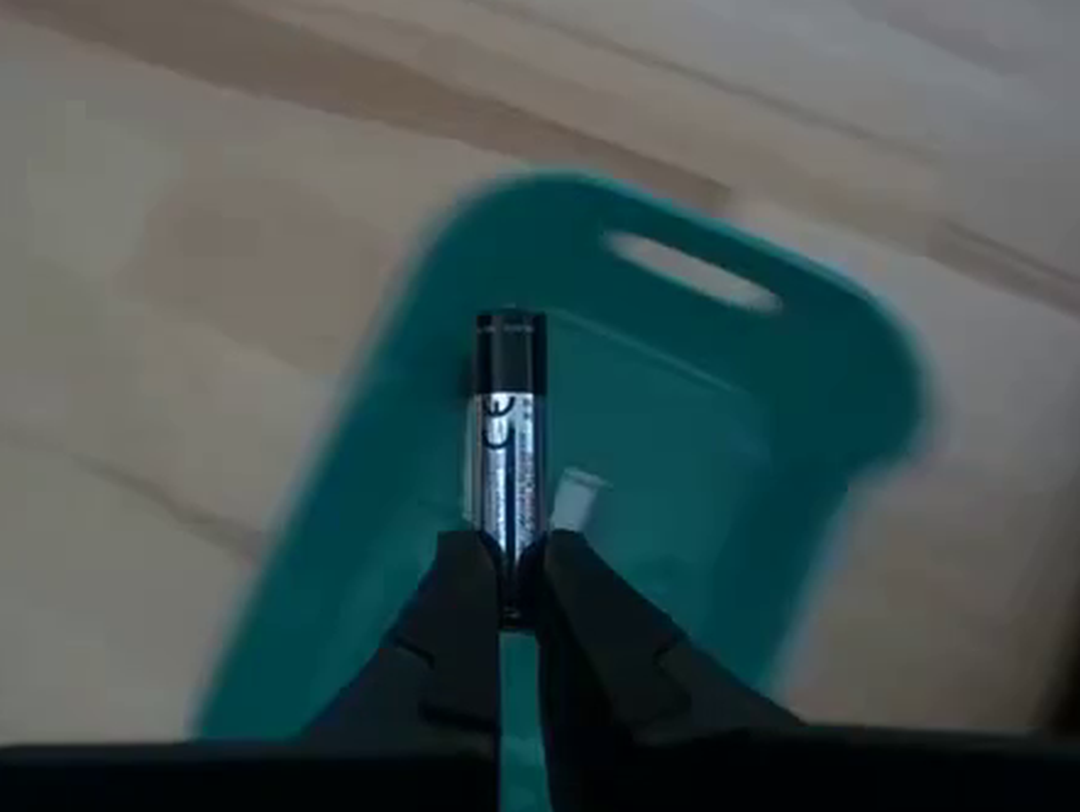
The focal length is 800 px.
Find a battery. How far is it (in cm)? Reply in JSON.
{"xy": [502, 534], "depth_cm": 10.0}
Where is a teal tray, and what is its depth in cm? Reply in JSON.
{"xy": [785, 372], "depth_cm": 18.0}
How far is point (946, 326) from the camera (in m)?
0.203
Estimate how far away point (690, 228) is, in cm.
15.7
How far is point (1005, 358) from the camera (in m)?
0.200
